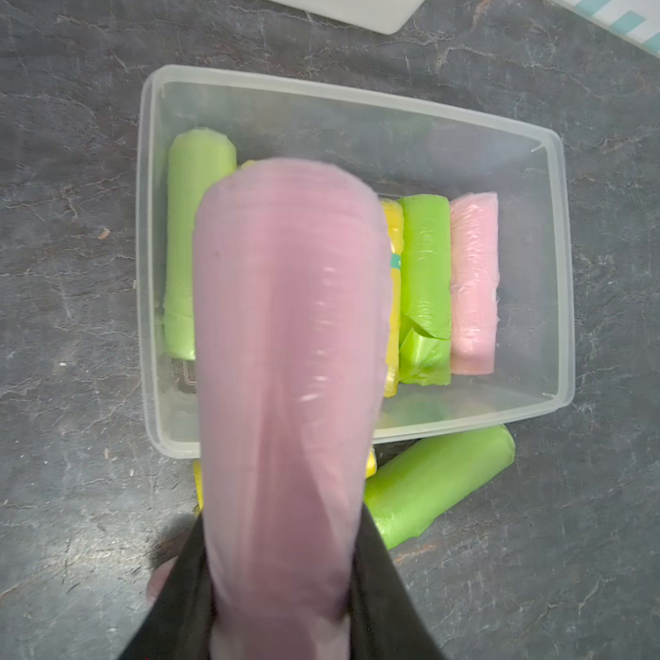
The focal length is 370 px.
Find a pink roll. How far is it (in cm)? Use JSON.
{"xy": [288, 367], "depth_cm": 6.7}
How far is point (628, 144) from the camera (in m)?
0.437
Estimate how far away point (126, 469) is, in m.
0.266
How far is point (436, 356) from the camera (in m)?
0.286
